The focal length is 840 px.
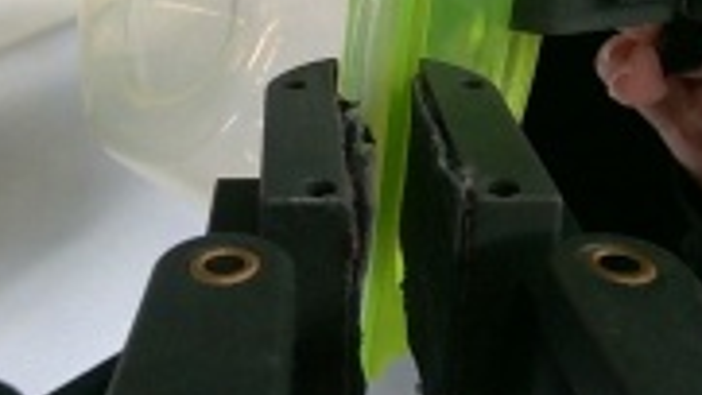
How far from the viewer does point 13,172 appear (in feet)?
1.056

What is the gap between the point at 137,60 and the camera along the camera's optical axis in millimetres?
167

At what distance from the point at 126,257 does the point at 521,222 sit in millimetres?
285

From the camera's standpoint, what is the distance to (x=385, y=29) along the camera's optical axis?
105 millimetres

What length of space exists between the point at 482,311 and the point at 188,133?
10.0cm

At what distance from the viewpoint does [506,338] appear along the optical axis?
8.3 centimetres

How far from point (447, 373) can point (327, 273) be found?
1.6cm

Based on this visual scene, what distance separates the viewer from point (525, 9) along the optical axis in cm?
18.0

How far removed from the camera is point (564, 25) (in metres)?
0.180

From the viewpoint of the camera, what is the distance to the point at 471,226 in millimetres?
77

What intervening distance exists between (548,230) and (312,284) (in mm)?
22

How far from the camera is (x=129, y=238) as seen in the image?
1.137 feet

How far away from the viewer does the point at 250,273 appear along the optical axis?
0.070m

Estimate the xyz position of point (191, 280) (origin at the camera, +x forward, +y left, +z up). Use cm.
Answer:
(6.8, 1.3, -0.7)

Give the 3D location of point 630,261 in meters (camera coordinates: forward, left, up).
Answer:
(0.075, -0.024, -0.005)

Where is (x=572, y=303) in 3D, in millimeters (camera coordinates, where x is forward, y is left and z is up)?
(68, -17, -8)
